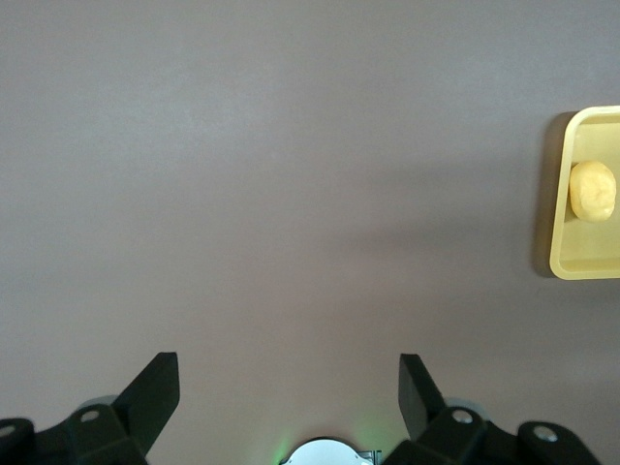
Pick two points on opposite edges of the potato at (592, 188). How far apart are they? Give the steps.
True span ≈ 8.8 cm
Edges: (592, 161), (592, 221)
Span in pixels = 221 - 161 = 60 px
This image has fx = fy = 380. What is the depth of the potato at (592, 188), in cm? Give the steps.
Depth = focal length × true span / span in pixels = 380 × 8.8 / 60 = 55.7 cm
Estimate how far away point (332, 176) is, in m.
0.573
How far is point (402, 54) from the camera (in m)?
0.531
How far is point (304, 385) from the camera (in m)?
0.659
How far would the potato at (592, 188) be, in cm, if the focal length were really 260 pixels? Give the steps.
Depth = focal length × true span / span in pixels = 260 × 8.8 / 60 = 38.1 cm
